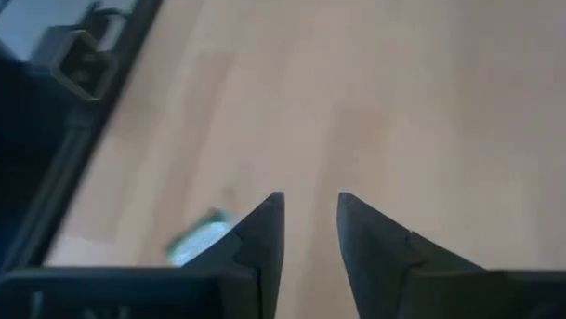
depth to the point at <500, 155>: 21.0 centimetres
camera proximity the point at <515, 182> vs the point at <360, 40>: the point at <515, 182>
depth of the point at <25, 218>: 22.6 centimetres
range to the lone packet seen at <197, 237>: 20.6 centimetres
the point at <45, 246> to the lone packet seen at <197, 237> straight line: 11.8 centimetres
depth reading for the point at <256, 24>: 28.4 centimetres
sensor-to-point at <45, 246> distance: 22.0 centimetres
the point at <102, 79> distance from viewpoint: 25.1 centimetres
